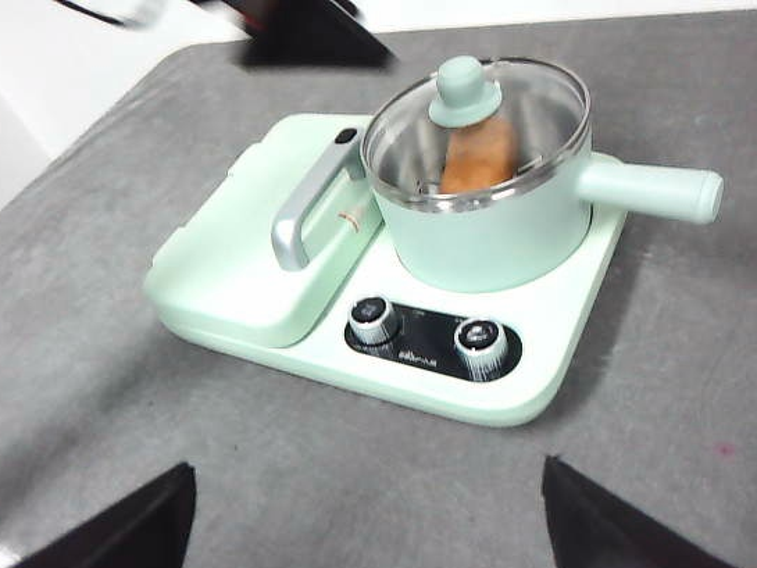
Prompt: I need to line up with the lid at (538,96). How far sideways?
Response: Right by 12 centimetres.

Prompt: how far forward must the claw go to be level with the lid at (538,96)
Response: About 37 centimetres.

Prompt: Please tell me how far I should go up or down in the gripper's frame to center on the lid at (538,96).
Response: Up by 7 centimetres.

